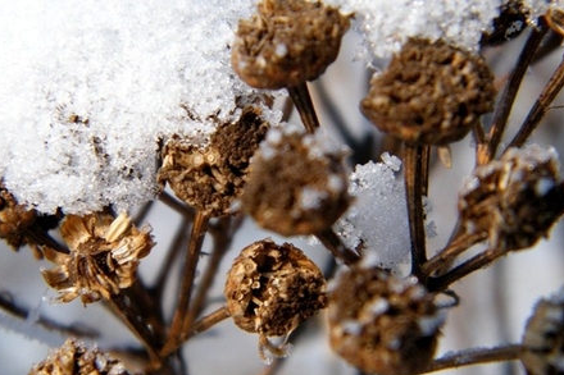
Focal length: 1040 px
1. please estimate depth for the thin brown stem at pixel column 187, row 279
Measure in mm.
79mm.
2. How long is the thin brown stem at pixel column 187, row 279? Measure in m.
0.01m.
